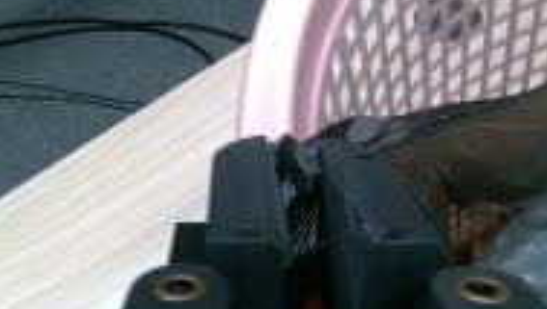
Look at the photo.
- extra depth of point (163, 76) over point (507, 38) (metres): 1.107
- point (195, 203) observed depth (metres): 0.421
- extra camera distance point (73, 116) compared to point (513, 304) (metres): 1.251
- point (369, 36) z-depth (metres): 0.190
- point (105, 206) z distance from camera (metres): 0.429
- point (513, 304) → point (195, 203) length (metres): 0.362
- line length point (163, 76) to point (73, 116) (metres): 0.210
